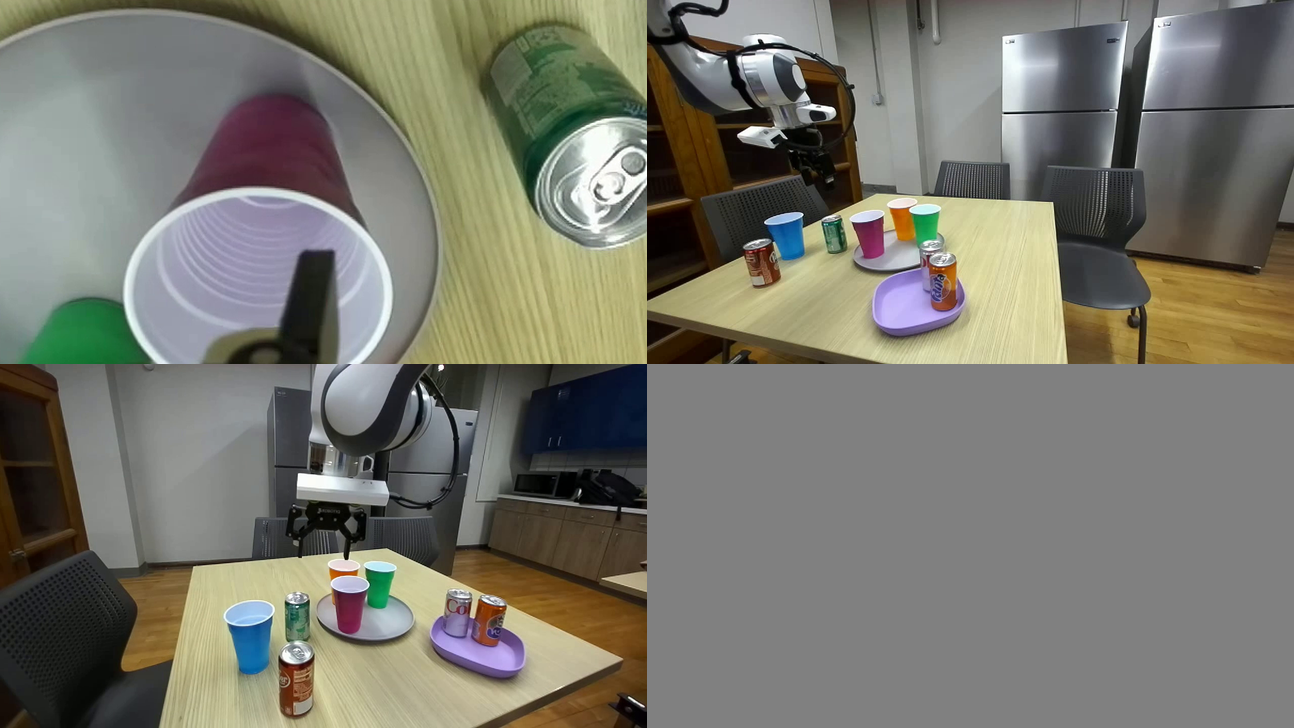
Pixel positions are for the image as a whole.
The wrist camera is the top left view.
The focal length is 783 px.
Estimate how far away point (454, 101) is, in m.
0.371
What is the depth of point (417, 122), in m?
0.376
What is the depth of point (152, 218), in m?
0.392
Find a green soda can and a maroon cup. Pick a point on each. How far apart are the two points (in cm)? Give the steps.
Green soda can: pixel (558, 86), depth ≈ 29.6 cm
Maroon cup: pixel (266, 155), depth ≈ 28.9 cm
Offset across the image ≈ 11.2 cm
Depth offset = 29.6 - 28.9 = 0.7 cm
Total distance = √(offset across the image² + depth offset²) = √(11.2² + 0.7²) = 11.2 cm
